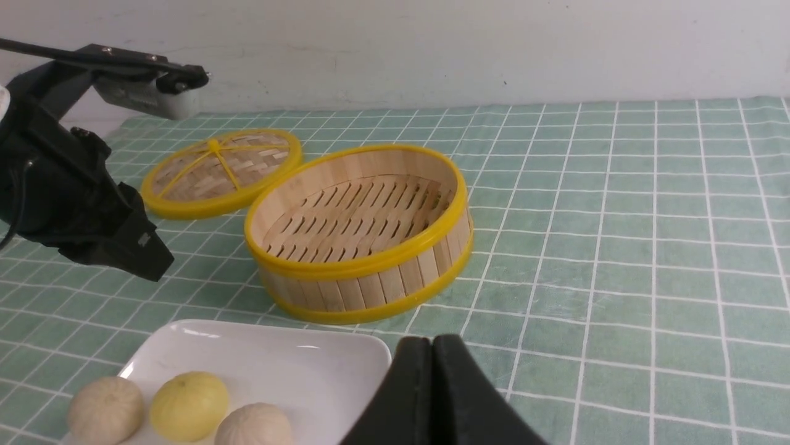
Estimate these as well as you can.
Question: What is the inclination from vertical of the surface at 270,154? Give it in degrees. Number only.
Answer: 80

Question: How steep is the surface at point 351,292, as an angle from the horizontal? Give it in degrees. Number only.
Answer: 86

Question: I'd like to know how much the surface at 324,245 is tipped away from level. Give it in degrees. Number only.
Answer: 6

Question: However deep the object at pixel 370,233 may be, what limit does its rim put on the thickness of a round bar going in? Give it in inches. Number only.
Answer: 8.6

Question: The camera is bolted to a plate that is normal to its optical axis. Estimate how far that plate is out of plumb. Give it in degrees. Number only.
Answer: 33

